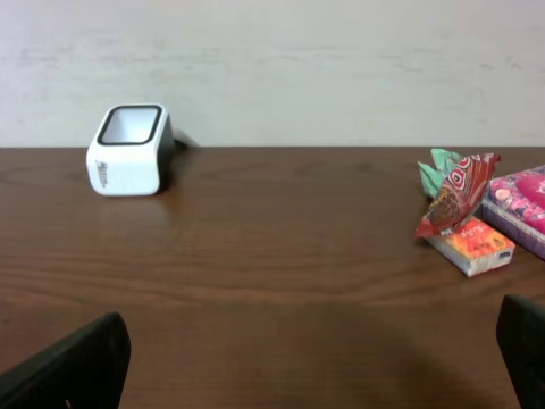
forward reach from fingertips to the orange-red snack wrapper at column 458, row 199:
272 millimeters
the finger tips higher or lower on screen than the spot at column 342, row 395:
Higher
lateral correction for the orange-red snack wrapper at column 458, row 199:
Right
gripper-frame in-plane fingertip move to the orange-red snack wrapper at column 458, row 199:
157 millimeters to the right / 81 millimeters down
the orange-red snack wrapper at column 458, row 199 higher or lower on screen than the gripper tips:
Higher
